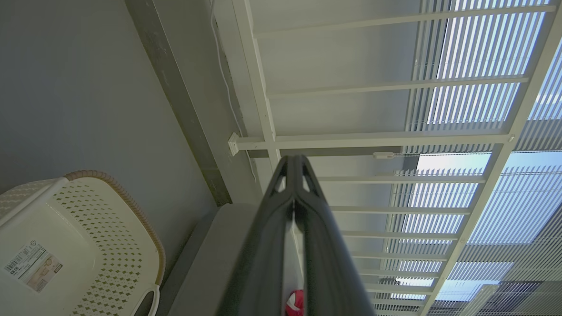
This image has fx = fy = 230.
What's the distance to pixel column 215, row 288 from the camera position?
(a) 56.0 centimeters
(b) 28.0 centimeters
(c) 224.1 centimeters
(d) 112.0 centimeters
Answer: (a)
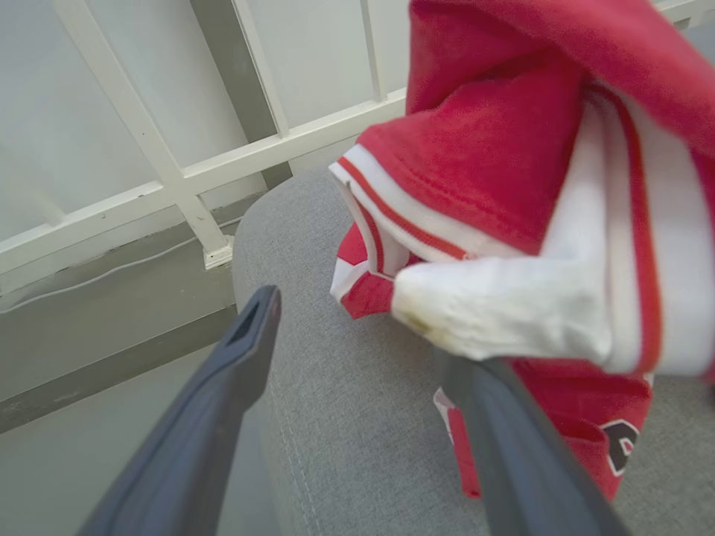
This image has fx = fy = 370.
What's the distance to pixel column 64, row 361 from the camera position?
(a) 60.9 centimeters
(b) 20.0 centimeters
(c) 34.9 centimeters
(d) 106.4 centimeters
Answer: (a)
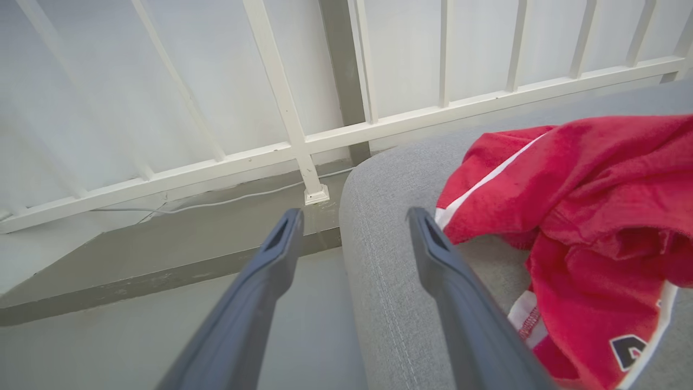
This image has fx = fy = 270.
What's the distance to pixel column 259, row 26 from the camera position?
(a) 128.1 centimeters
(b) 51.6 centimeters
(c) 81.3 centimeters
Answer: (b)
